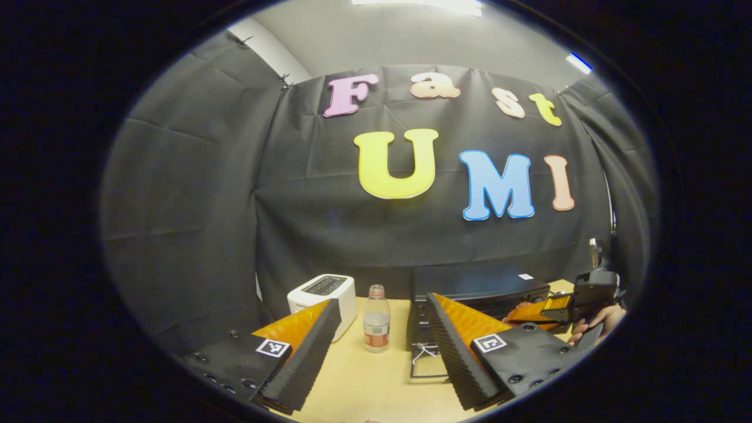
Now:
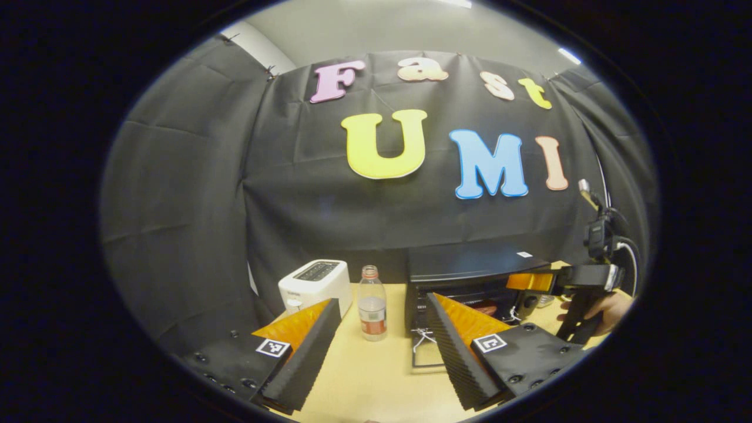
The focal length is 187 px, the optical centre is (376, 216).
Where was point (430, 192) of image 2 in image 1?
[438, 213]
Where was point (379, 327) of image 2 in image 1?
[381, 340]
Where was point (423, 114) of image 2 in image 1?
[434, 134]
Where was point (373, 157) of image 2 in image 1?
[384, 176]
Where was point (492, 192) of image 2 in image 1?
[499, 214]
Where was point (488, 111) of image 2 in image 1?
[498, 130]
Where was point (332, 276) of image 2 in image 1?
[340, 291]
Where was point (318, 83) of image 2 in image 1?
[331, 97]
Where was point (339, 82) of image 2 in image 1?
[353, 96]
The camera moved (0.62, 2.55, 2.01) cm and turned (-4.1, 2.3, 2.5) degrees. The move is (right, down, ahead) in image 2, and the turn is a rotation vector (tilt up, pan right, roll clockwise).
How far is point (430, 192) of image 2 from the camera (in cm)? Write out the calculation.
Match in image 1: (438, 213)
Lens distortion: small
Corrected for the turn = (438, 213) rotated by (4.1, -2.3, -2.5) degrees = (430, 197)
Shift in y = 197 − 192 = 5 px, too small to triangulate
Estimated depth ≈ 67.2 cm
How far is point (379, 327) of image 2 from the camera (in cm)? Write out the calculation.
Match in image 1: (381, 340)
Lens distortion: too large to triangulate
Estimated depth ≈ 36.7 cm
